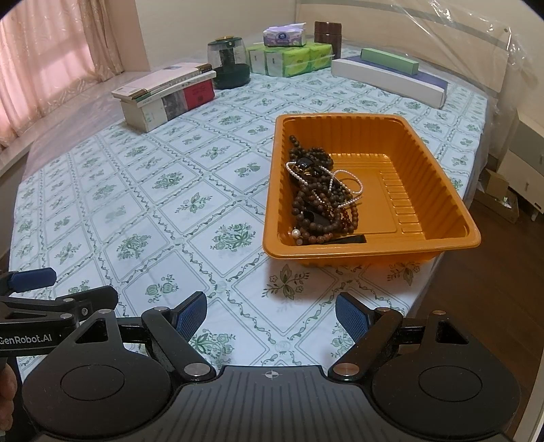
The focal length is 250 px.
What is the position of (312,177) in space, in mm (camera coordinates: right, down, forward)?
(46, -66, 283)

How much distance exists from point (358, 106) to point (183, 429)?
61.6 cm

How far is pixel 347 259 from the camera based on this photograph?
242 millimetres

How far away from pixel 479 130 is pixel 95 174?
0.877 metres

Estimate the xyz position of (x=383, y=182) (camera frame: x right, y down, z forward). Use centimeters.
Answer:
(15.9, -7.7, 33.5)

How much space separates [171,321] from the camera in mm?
89

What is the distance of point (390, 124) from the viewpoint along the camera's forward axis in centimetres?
34.1

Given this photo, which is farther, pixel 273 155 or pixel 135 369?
pixel 273 155

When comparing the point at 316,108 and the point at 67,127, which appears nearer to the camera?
the point at 316,108

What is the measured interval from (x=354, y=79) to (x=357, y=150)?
423 millimetres

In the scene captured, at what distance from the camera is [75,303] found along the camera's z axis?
113 millimetres

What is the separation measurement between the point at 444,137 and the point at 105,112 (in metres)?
1.042

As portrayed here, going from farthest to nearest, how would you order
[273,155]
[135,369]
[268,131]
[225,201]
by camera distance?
[268,131] → [225,201] → [273,155] → [135,369]

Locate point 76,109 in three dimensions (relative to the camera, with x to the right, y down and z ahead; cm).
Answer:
(-97.3, -62.7, 86.8)

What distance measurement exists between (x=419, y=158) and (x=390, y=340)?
29.4 centimetres

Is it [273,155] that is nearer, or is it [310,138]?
[273,155]

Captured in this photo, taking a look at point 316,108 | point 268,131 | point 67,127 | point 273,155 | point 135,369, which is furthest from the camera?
point 67,127

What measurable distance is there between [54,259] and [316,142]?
446mm

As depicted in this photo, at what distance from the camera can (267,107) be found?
515 millimetres

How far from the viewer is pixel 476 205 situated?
986mm

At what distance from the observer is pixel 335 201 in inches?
11.20

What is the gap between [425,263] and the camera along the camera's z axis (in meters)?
0.244

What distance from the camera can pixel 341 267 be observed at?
25.5 centimetres
